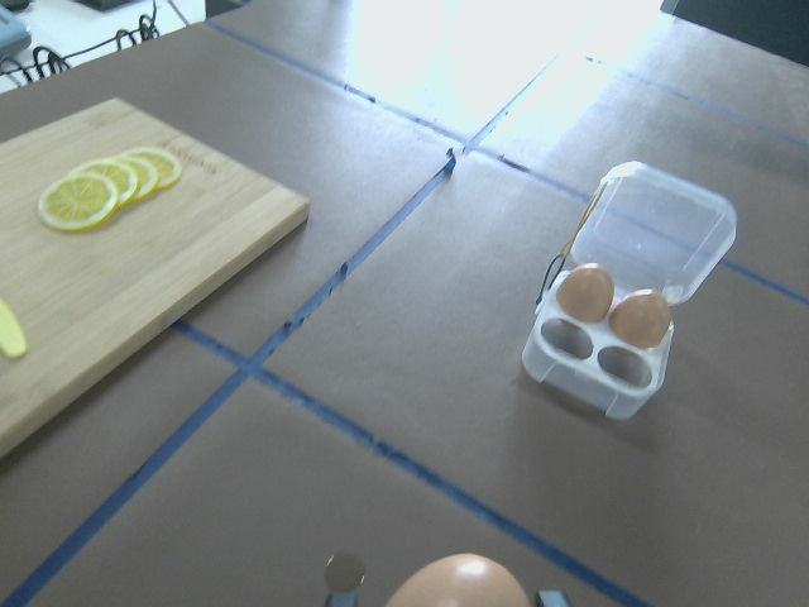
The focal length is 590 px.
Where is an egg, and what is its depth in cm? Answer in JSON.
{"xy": [585, 291], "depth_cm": 43.2}
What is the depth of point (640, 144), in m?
0.744
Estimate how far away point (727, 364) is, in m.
0.502
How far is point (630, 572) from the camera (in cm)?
36.2
